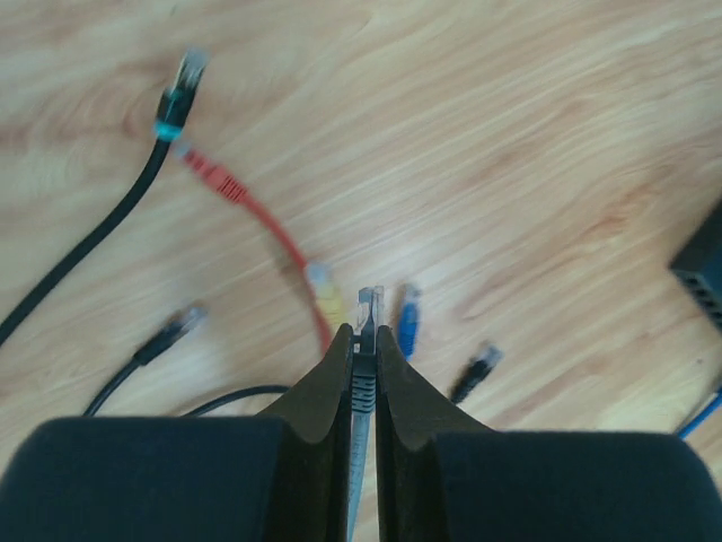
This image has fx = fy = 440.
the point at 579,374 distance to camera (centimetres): 34.2
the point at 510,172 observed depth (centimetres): 29.7
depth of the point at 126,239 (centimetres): 24.0
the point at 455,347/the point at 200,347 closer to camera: point at 200,347
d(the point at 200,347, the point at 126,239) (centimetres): 7.3
